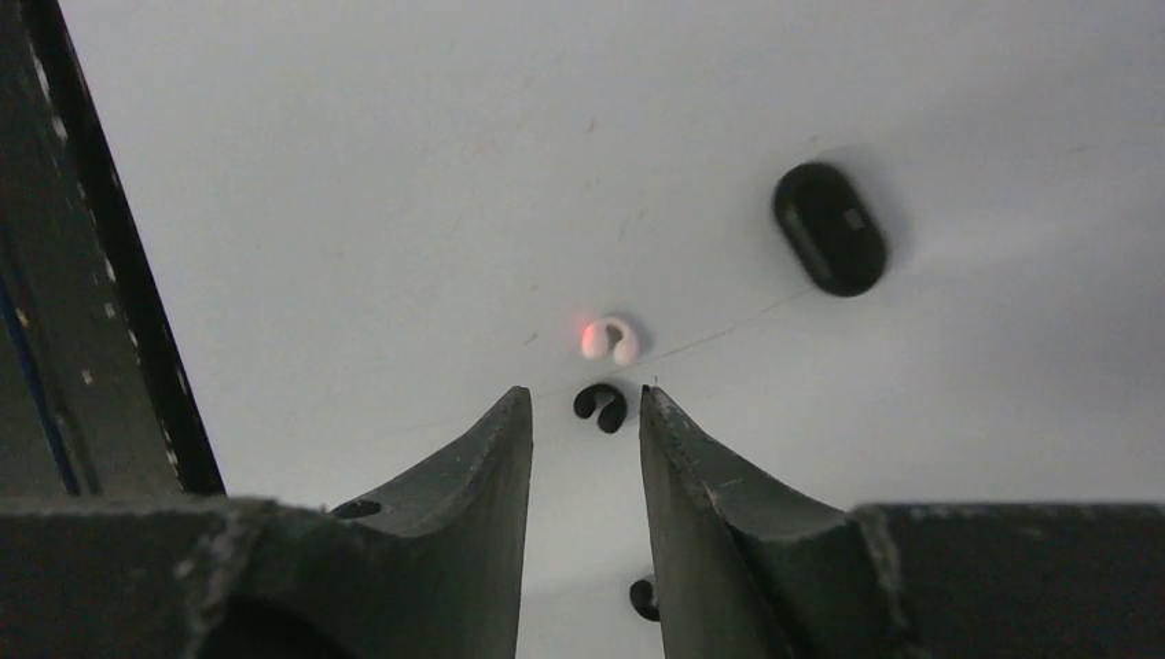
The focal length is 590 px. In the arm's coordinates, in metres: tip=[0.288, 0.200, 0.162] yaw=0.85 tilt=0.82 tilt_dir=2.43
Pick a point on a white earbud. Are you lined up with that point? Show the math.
White earbud: at (596, 343)
Going straight down, the gripper lands at: (591, 346)
Error right in the picture ≈ 0.003 m
Error up in the picture ≈ 0.001 m
Picture right, in the arm's axes = (cos(yaw), sin(yaw)) = (cos(0.85), sin(0.85)) = (0.660, 0.751)
Picture up, in the arm's axes = (-sin(yaw), cos(yaw)) = (-0.751, 0.660)
Move = error right × picture right + error up × picture up = 0.003 × (0.660, 0.751) + 0.001 × (-0.751, 0.660) = (0.001, 0.003) m
New position = tip + move = (0.288, 0.200) + (0.001, 0.003) = (0.289, 0.203) m
Length of the move = √(0.001² + 0.003²) = 0.003 m
Lined up (within 0.02 m)? 0.003 < 0.02, so yes
